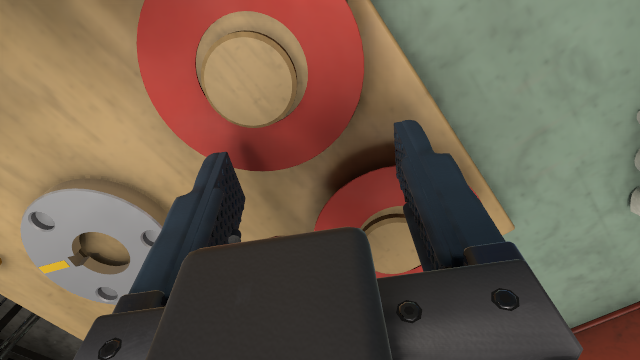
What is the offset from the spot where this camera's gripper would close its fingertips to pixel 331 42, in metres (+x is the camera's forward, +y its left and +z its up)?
(-0.005, -0.008, 0.053)

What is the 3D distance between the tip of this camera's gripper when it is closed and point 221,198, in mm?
47

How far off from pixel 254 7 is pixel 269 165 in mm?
75

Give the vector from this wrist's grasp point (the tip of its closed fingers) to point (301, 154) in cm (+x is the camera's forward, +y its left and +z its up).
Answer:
(2.3, 0.7, 0.6)

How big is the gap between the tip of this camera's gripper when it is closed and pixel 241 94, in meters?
0.046

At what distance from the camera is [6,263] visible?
0.251 meters

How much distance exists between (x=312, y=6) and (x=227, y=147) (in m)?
0.079

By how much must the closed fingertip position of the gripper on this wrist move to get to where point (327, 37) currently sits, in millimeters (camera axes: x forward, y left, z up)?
(-6, -6, 55)

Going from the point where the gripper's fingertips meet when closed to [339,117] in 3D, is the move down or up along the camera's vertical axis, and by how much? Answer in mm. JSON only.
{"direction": "up", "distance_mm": 23}

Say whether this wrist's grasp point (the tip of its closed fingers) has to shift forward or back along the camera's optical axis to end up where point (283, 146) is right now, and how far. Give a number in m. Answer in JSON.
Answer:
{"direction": "forward", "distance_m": 0.020}

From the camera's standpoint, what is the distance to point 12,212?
0.750ft

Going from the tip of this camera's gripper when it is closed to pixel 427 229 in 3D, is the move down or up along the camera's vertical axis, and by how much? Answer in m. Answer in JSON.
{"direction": "down", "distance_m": 0.022}

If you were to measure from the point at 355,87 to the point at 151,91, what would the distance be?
0.319 ft

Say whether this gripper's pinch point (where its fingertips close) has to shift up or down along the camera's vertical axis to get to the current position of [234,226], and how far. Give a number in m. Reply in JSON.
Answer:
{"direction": "down", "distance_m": 0.027}

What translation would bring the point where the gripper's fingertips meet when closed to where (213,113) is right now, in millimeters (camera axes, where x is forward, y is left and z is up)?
(12, 50, 25)

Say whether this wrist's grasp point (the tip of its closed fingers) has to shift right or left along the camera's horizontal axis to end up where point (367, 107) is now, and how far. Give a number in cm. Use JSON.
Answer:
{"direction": "right", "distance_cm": 2.9}

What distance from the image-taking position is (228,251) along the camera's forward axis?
0.184 feet

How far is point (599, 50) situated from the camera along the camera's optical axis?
0.187 metres

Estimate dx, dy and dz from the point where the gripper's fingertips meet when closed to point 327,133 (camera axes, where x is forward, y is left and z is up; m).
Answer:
(0.017, -0.006, 0.016)

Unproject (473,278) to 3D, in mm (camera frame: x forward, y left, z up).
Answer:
(69, -31, -20)
